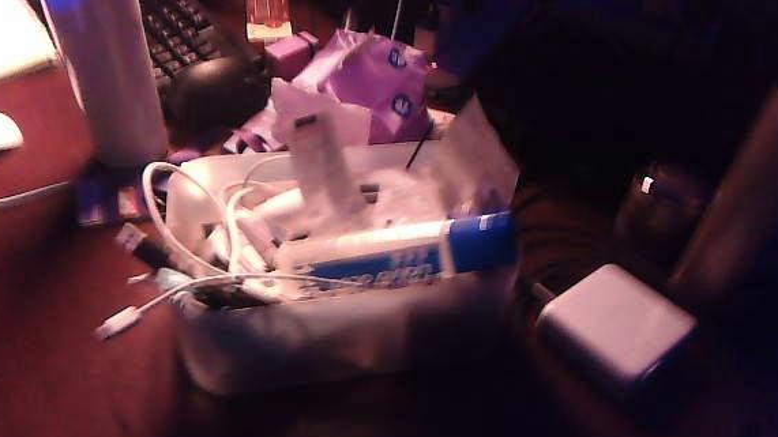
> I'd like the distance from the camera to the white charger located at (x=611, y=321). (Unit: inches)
That's 17.1 in.
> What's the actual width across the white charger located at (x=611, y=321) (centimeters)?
Something like 7.7 cm.
